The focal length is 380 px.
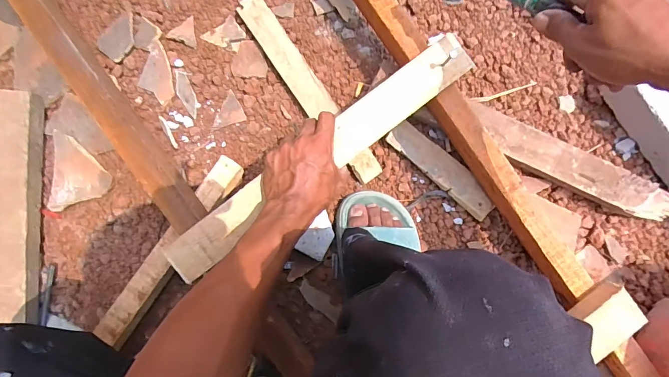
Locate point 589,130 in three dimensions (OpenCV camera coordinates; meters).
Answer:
(0.424, -0.096, 0.629)

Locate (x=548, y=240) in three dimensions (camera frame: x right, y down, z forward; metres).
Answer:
(0.296, 0.072, 0.524)

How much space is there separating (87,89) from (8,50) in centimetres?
22.4

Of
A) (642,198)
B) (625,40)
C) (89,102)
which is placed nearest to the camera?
(625,40)

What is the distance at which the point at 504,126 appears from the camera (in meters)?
0.58

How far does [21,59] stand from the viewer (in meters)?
0.60

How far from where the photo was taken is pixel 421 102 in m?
0.49

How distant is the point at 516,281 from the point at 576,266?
0.46m

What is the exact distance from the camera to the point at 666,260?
24.63 inches

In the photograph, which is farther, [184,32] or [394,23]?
[184,32]

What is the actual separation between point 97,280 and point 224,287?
419 millimetres

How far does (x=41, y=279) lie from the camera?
0.59m

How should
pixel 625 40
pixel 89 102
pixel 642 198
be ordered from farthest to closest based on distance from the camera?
pixel 642 198, pixel 89 102, pixel 625 40

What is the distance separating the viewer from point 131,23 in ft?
1.97

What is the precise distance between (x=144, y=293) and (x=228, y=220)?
19.0 centimetres

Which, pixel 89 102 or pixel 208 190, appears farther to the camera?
pixel 208 190

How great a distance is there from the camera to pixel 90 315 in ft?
2.00

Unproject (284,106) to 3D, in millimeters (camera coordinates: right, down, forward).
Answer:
(-80, -133, 611)

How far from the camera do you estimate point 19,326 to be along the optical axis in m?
0.36

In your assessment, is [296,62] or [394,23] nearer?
[394,23]

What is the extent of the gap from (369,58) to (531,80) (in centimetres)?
26.8

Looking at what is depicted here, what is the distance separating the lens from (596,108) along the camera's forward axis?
0.63 m

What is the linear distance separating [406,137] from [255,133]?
243mm
